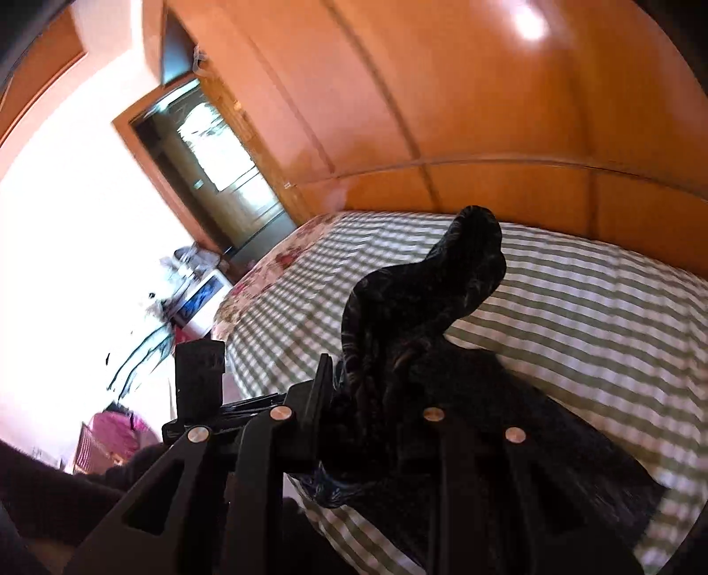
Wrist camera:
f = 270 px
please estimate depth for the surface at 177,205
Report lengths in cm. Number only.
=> 184.9
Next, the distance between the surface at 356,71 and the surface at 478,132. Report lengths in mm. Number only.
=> 338
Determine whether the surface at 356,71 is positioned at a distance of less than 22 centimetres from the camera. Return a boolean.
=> false
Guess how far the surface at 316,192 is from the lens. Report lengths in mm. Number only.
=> 1099
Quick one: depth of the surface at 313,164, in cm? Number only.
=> 95.8
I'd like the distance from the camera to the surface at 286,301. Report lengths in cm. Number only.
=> 66.6
